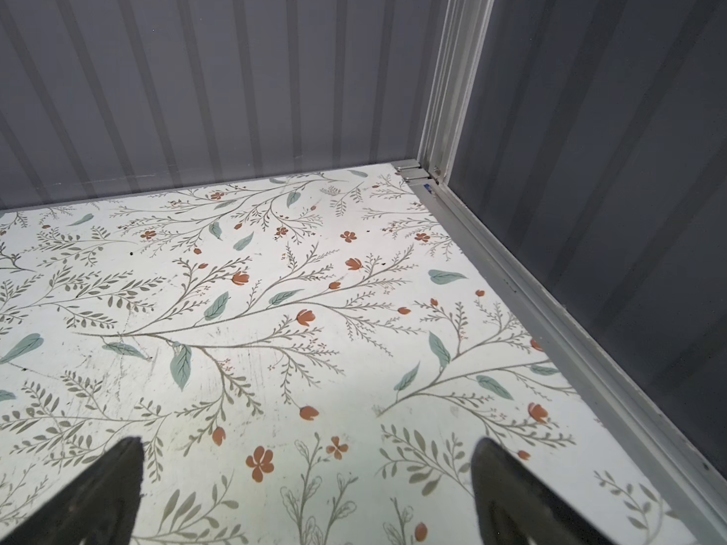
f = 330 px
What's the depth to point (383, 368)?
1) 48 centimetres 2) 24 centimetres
2
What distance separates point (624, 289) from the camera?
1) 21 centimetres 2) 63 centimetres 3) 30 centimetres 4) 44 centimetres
3
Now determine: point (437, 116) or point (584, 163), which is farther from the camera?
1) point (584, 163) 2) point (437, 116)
2
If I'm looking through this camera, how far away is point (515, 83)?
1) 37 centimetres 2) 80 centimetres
1
